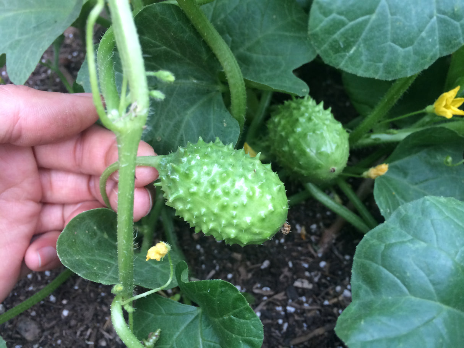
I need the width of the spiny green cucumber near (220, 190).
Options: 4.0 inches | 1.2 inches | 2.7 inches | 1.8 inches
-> 1.2 inches
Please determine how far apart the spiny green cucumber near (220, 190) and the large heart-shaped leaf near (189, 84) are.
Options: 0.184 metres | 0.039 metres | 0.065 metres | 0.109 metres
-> 0.065 metres
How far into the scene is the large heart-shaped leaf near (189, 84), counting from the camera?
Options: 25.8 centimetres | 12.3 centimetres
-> 25.8 centimetres
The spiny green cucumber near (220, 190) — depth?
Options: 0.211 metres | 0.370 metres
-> 0.211 metres
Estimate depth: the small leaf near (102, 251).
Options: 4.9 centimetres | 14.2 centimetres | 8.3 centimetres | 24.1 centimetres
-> 24.1 centimetres
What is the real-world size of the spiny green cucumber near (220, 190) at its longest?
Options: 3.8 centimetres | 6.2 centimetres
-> 6.2 centimetres
